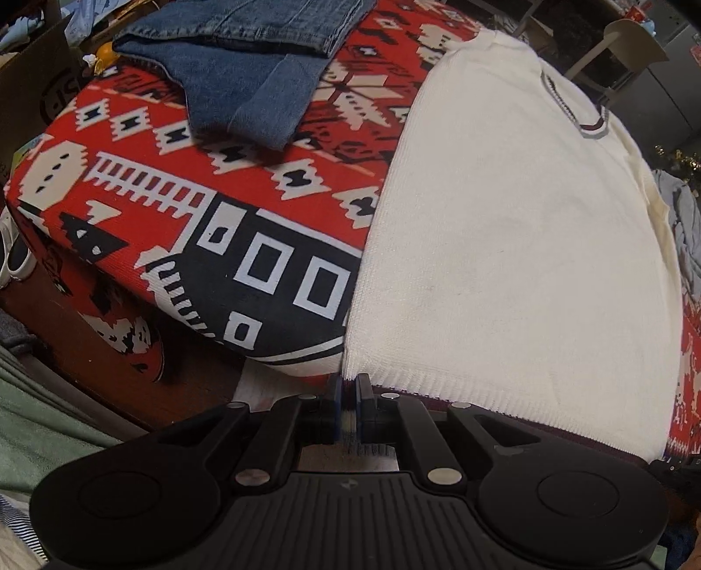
The estimated distance from the red patterned blanket located at (175, 184) to the point at (515, 176) is 24 centimeters.
The estimated distance from the point at (551, 327) to the white knit sweater located at (513, 228) is 7 centimeters.
The estimated distance from the point at (143, 219) to the point at (381, 52) is 26 centimeters.
The estimated distance from the point at (302, 49) to the point at (558, 203) is 24 centimeters.
